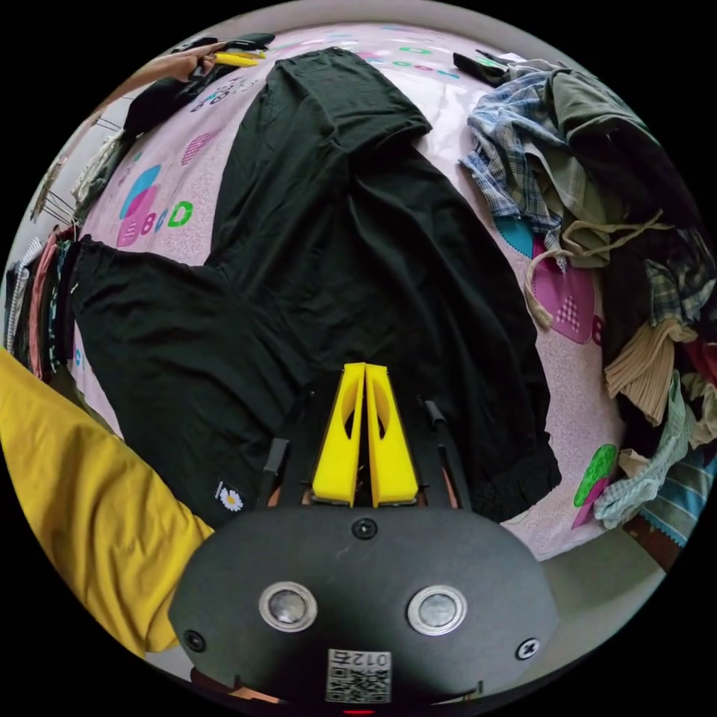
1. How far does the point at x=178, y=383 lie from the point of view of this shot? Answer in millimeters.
155
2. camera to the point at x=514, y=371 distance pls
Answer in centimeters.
13.2
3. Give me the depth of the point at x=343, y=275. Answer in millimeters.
141
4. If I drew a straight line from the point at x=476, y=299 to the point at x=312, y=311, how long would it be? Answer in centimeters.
11.8
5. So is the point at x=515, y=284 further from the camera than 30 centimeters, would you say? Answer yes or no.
No.
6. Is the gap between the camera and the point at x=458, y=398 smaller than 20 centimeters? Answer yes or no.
Yes.
